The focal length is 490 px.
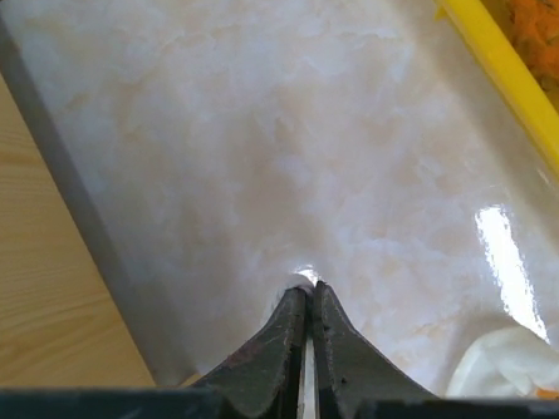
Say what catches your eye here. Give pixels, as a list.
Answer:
- yellow tray (513, 112)

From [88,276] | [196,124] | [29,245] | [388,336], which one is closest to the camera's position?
[29,245]

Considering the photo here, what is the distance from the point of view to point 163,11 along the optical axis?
0.31m

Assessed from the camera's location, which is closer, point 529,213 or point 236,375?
point 236,375

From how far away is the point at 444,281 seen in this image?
27.2 centimetres

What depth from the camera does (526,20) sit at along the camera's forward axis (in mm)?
208

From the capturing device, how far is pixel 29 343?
200 millimetres

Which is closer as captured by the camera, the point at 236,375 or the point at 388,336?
the point at 236,375

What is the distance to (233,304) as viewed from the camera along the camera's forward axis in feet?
0.98

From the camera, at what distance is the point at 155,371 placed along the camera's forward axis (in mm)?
310

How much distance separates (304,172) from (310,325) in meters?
0.18

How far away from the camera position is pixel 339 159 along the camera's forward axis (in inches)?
11.24

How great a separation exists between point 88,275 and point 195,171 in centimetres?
8.7

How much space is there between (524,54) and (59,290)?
239 millimetres

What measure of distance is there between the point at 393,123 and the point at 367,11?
66mm

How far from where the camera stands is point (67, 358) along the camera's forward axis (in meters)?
0.21

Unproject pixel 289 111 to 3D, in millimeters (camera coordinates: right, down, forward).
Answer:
(6, -58, 292)

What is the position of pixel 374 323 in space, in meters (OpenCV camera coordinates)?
(0.056, 0.066, 0.280)
